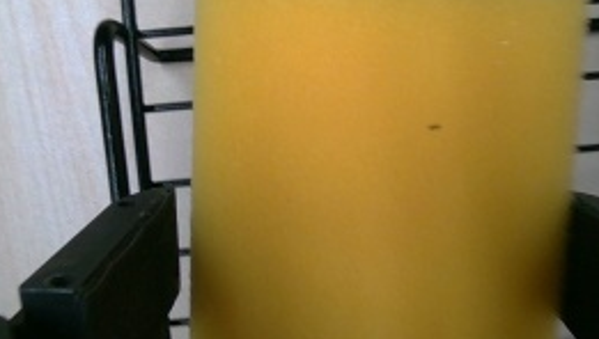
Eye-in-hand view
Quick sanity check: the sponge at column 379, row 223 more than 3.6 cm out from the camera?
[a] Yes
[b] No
a
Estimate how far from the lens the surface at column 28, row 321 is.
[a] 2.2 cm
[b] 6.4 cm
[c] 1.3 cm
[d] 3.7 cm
b
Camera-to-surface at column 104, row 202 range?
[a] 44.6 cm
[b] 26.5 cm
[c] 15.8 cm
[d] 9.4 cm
c
